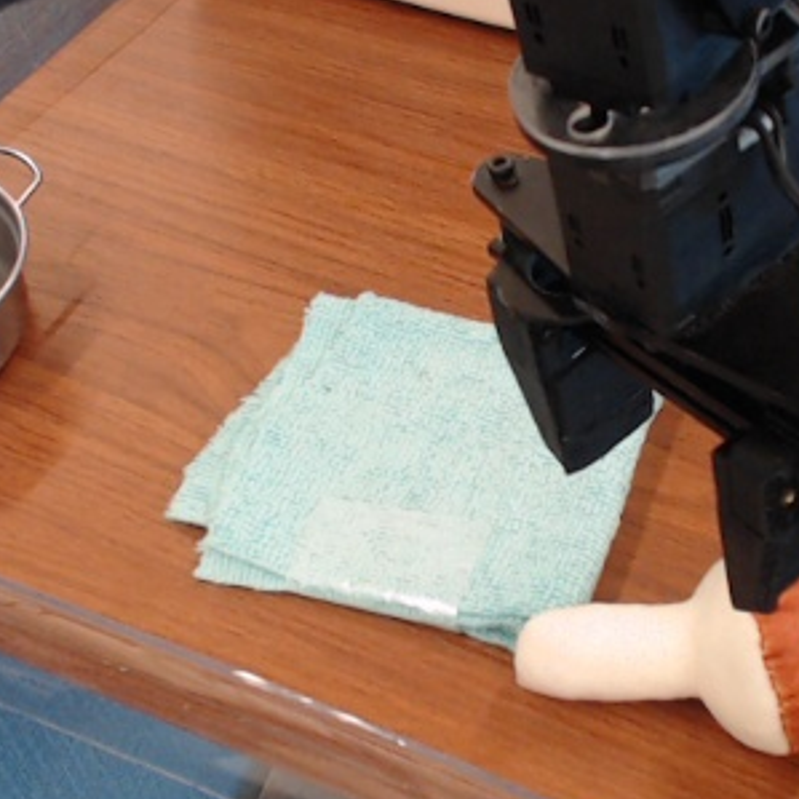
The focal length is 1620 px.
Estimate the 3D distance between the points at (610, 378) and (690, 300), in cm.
6.7
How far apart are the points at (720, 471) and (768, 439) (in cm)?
1.1
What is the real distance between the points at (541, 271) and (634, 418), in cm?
5.1
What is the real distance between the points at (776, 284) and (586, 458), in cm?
8.0
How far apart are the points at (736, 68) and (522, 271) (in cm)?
7.9
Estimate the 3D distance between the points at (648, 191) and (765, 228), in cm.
3.2
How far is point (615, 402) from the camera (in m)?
0.35
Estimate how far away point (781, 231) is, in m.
0.28
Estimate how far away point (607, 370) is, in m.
0.34
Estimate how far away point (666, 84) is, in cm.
24.3
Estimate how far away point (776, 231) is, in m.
0.28
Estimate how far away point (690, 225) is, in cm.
26.7
